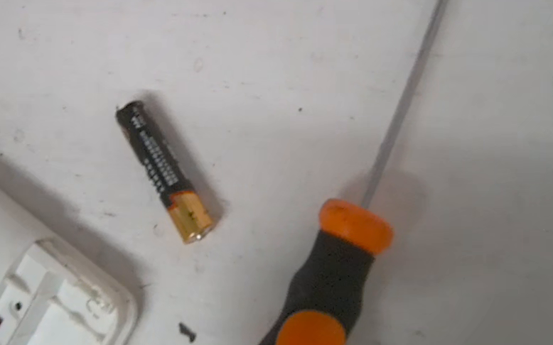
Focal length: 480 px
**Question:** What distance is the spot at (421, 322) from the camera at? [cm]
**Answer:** 12.9 centimetres

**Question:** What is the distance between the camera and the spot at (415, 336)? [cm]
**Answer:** 12.9 centimetres

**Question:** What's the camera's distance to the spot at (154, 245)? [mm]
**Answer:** 142 millimetres

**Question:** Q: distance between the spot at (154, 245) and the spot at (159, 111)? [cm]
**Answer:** 3.9 centimetres

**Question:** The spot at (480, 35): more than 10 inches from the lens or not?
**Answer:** Nope

